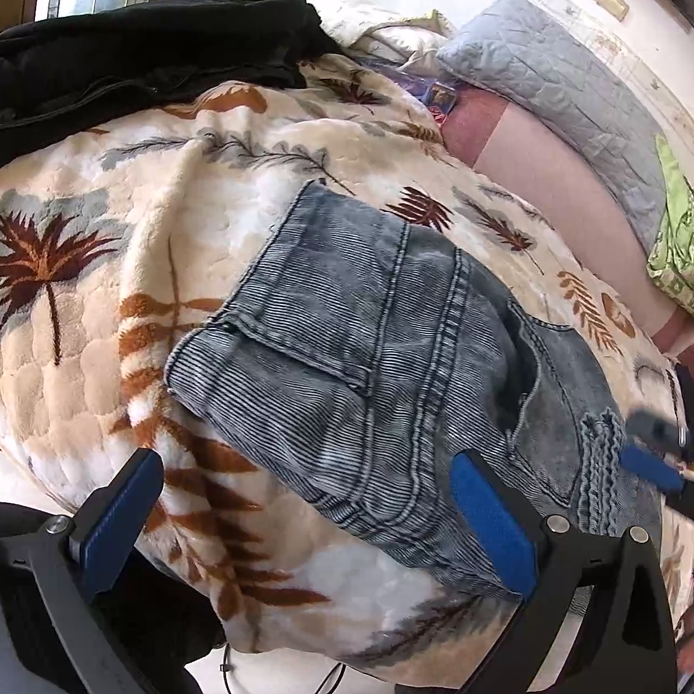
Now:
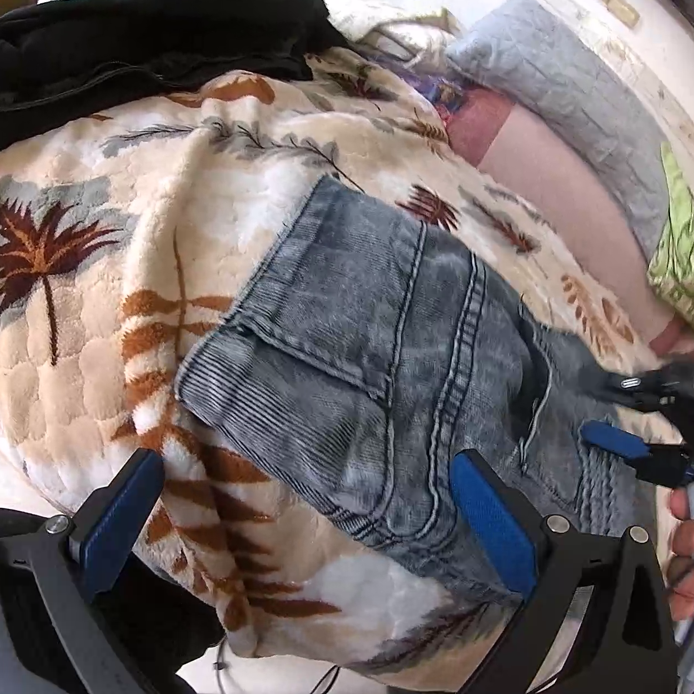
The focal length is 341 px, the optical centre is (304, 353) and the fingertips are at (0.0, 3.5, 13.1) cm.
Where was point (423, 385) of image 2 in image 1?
[405, 377]
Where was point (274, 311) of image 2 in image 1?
[258, 311]
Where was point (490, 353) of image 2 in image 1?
[474, 345]
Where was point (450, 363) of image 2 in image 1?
[432, 355]
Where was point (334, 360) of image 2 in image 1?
[316, 353]
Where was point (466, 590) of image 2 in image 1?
[456, 581]
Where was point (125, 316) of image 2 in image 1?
[122, 317]
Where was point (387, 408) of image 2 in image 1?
[367, 397]
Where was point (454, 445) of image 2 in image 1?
[439, 434]
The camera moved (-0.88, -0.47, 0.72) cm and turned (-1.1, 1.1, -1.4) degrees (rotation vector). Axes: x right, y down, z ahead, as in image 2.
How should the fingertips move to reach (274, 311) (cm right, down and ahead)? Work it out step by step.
In image 1: (258, 311)
Lens distortion: small
Corrected for the turn = (258, 311) rotated by (1.1, -1.1, 1.4) degrees = (252, 303)
Shift in x = 252 - 274 = -22 px
Pixels from centre = 252 - 304 = -52 px
Depth = (focal length · move right - pixels from centre · move ahead) / shift = (341 · (-0.88) - (-52) · 0.72) / (-22) = (-300.08 - (-37.44)) / (-22) = -262.64 / (-22) = 11.9 cm
Right of the camera = (x - centre x) · depth / focal length = (274 - 304) · 11.9 / 341 = -1.0 cm
Down from the camera = (y - centre y) · depth / focal length = (311 - 353) · 11.9 / 341 = -1.5 cm
From the fingertips = (right, down, depth) - fingertips = (-1.0, -1.5, 11.9) - (0.0, 3.5, 13.1) = (-1.0, -5.0, -1.2) cm
If I closed now, would that point be between the fingertips? no
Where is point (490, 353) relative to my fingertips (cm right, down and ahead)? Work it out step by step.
In image 1: (474, 345)
Lens distortion: too large to triangulate
Estimated depth ≈ 14.4 cm
Right of the camera ≈ 8.8 cm
Down from the camera ≈ 0.0 cm
From the fingertips = (right, down, depth) - fingertips = (8.8, 0.0, 14.4) - (0.0, 3.5, 13.1) = (8.8, -3.5, 1.3) cm
If I closed now, would that point be between the fingertips? no
